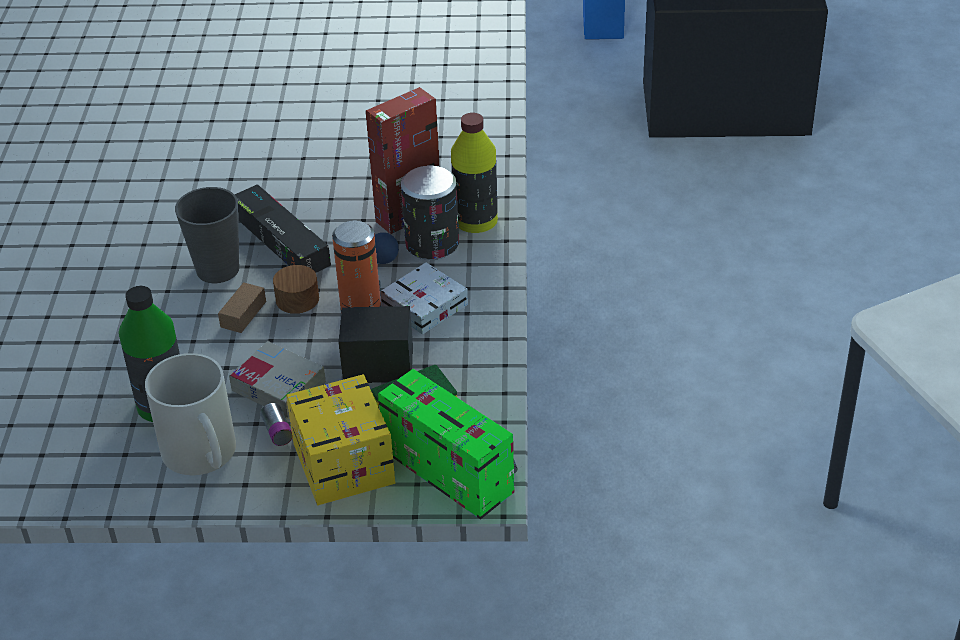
Q: Under 4.6 ft from the camera, the ball at (386, 248)?
[1] Yes
[2] No
A: 2
Q: How far is the bottle at (475, 176) from me, looking through this camera?
[1] 11 ft
[2] 7 ft
A: 2
Q: How far back from the lens is the box at (242, 307)?
[1] 22 ft
[2] 12 ft
[3] 7 ft
A: 3
Q: How much distance separates the camera from the surface at (770, 319)?
[1] 7 ft
[2] 11 ft
[3] 5 ft
A: 2
Q: Give me the direct distance from the surface at (200, 437) to the bottle at (475, 176).
[1] 5 ft
[2] 3 ft
[3] 4 ft
[4] 2 ft
A: 4
